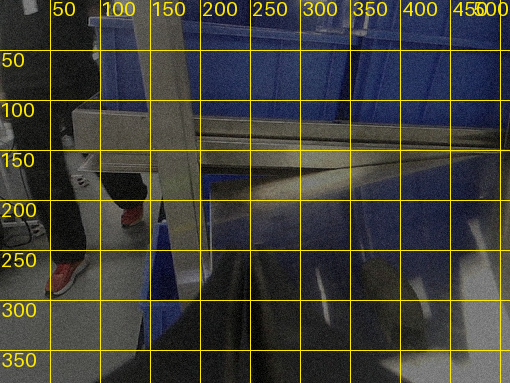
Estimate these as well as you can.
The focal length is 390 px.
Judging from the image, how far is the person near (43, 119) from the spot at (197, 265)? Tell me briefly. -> roughly 902 mm
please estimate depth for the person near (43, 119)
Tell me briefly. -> Roughly 1285 mm from the viewpoint.
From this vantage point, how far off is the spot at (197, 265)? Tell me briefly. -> Roughly 667 mm.
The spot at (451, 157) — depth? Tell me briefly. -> 693 mm or so.
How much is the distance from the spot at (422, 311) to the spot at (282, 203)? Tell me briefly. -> approx 249 mm
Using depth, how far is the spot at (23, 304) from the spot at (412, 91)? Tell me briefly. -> Estimated: 1523 mm.
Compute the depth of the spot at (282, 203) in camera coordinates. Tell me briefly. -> Close to 556 mm.
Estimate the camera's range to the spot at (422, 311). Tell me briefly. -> Estimated at 341 mm.
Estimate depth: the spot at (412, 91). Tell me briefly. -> Roughly 730 mm.
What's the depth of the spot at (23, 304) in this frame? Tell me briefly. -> The camera is 1506 mm from the spot at (23, 304).
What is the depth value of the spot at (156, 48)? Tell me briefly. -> It's roughly 557 mm from the lens.
